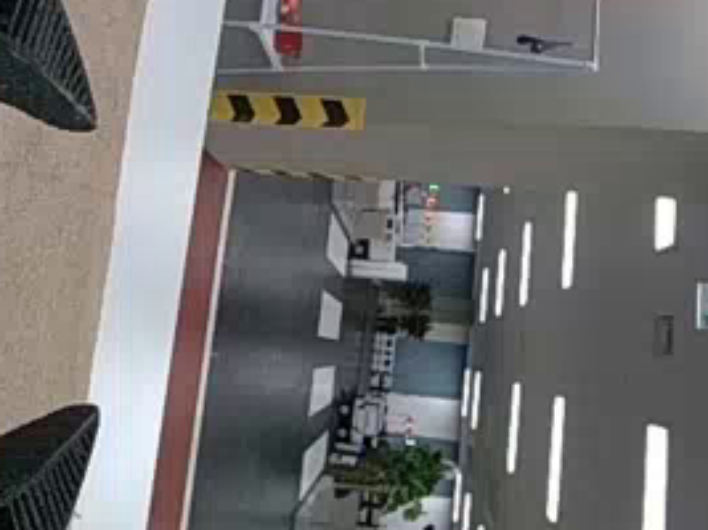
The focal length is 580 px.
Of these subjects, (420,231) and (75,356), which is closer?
(75,356)

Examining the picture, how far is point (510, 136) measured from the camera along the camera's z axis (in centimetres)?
225.0

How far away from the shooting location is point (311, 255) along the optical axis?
593.8 centimetres

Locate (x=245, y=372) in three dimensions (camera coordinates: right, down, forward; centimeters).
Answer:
(-74.7, 73.2, 388.7)

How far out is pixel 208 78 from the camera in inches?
24.67

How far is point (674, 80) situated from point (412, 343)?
1161.3cm

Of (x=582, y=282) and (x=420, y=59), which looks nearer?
(x=420, y=59)

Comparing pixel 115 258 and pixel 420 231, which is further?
pixel 420 231

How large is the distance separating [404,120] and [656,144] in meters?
0.942

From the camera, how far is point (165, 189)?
21.36 inches

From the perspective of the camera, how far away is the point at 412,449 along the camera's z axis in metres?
9.083

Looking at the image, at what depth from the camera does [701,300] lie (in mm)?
2887

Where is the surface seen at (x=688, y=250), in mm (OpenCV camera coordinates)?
(2057, -90, 3661)

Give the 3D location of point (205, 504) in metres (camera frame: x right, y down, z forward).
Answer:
(-0.876, 1.409, 3.318)

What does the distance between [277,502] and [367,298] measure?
20.860 ft

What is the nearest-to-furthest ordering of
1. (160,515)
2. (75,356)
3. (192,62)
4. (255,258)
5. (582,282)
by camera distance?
(75,356) < (192,62) < (160,515) < (255,258) < (582,282)

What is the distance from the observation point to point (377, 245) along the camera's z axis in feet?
30.222

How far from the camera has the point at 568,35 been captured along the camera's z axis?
7.118ft

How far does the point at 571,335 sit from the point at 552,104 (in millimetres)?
4427

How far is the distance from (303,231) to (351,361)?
16.374 ft

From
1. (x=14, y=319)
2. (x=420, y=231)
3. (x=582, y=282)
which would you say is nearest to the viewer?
(x=14, y=319)

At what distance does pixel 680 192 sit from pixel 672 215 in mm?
1402

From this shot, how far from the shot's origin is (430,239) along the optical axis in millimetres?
11954
